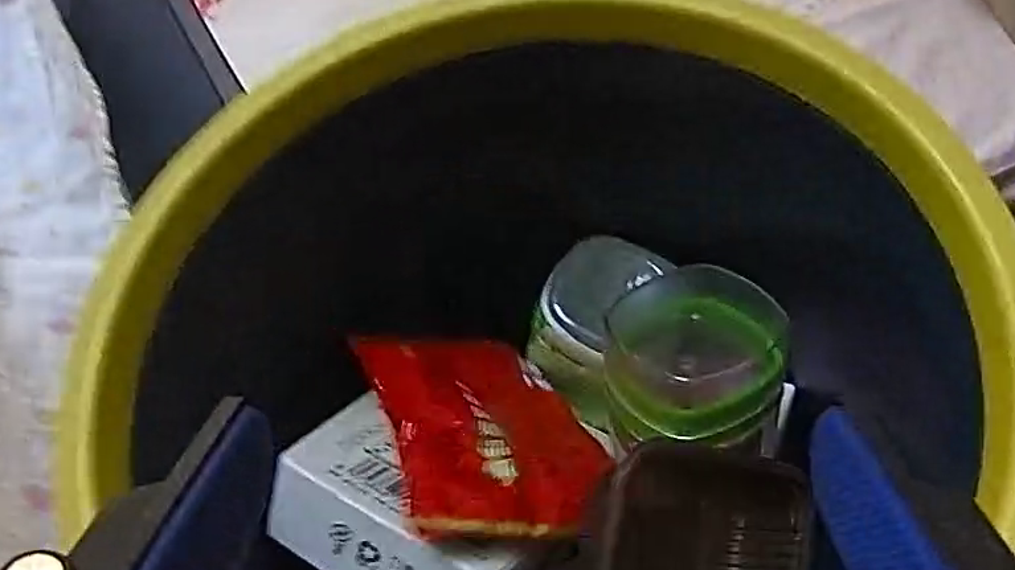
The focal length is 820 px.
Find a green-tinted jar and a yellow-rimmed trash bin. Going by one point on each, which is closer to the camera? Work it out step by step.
Green-tinted jar: pixel (688, 357), depth ≈ 22.8 cm
Yellow-rimmed trash bin: pixel (177, 192), depth ≈ 20.6 cm
Depths: 20.6 < 22.8
Answer: yellow-rimmed trash bin
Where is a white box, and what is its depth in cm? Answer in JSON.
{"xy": [375, 529], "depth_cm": 20.4}
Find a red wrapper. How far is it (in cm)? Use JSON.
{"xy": [487, 438], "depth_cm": 22.5}
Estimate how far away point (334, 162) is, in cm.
23.9
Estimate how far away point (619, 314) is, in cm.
24.3
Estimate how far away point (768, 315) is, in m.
0.233
